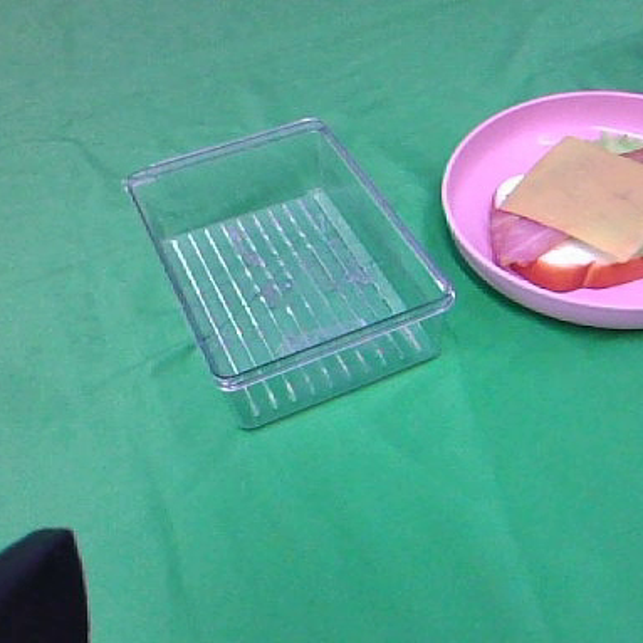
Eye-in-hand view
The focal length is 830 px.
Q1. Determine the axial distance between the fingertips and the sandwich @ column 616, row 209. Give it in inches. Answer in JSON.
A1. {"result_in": 15.7}

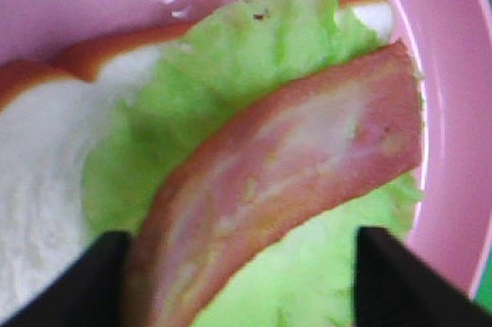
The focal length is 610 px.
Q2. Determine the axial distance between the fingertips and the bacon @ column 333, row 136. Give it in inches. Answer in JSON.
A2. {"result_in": 2.4}

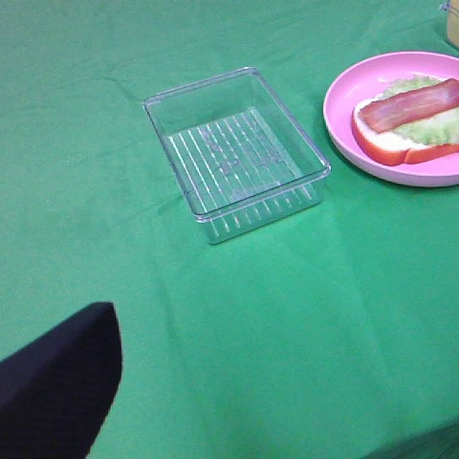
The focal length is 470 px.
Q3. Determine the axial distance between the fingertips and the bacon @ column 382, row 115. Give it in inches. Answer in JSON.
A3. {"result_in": 15.8}

